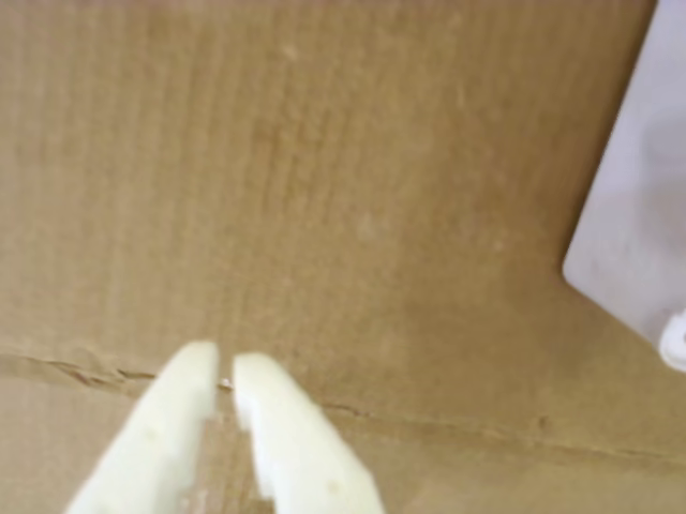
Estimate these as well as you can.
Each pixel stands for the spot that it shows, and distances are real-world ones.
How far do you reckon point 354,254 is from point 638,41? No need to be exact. About 0.07 metres apart.
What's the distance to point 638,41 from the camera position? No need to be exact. The camera is 0.18 metres from point 638,41.
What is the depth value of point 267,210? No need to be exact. Approximately 0.19 metres.
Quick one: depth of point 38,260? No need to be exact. Close to 0.19 metres.
